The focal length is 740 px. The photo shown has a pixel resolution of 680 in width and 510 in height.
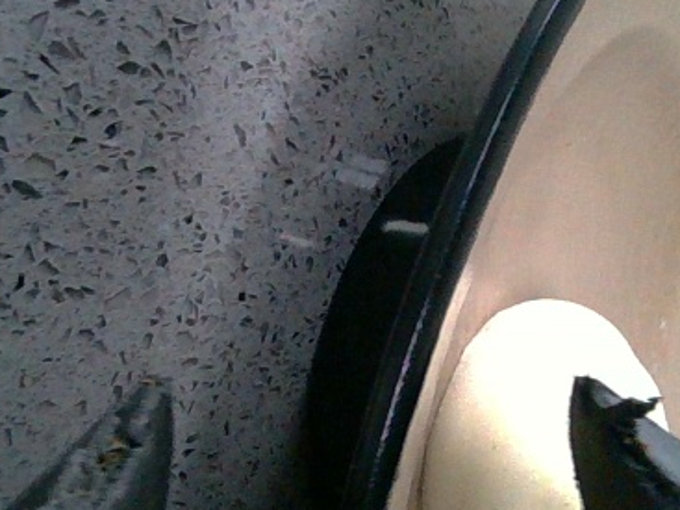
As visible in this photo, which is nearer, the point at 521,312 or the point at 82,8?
the point at 82,8

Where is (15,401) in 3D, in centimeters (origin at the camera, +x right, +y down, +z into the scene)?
(-4.2, 1.9, 9.5)

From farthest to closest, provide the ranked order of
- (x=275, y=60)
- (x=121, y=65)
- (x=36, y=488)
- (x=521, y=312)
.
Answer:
(x=521, y=312) > (x=275, y=60) > (x=121, y=65) > (x=36, y=488)

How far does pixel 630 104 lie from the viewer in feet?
0.599

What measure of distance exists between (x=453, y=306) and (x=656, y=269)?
183 millimetres

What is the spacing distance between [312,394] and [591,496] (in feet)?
0.205

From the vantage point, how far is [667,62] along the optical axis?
6.93 inches

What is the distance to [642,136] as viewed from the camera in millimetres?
198

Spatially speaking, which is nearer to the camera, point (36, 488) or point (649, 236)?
point (36, 488)

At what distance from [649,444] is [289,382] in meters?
0.071

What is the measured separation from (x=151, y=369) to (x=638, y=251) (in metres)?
0.171

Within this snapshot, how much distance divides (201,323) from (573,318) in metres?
0.073

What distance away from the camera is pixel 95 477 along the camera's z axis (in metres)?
0.080

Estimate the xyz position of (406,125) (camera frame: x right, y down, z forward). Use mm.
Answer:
(14, -28, 160)

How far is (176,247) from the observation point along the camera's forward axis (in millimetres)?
113

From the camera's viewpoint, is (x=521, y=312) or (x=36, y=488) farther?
(x=521, y=312)

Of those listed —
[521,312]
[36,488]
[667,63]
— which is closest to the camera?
[36,488]

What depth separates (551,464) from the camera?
0.131 m

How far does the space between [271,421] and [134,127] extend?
0.066m

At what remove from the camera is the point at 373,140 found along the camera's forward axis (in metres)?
0.151

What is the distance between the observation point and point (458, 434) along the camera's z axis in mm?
138

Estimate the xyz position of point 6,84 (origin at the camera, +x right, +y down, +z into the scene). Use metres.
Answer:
(-0.040, -0.020, 0.085)

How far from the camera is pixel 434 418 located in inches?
5.60
